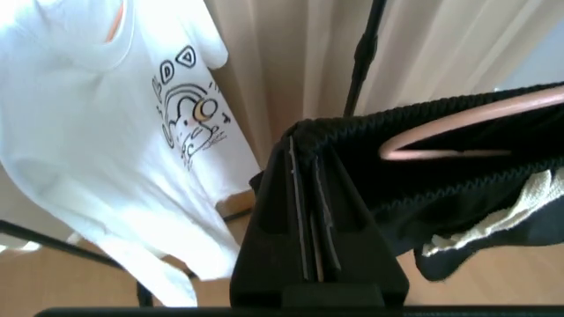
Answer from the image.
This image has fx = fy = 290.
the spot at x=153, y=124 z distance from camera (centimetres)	35
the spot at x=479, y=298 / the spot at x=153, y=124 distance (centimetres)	121
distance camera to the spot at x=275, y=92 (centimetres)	86
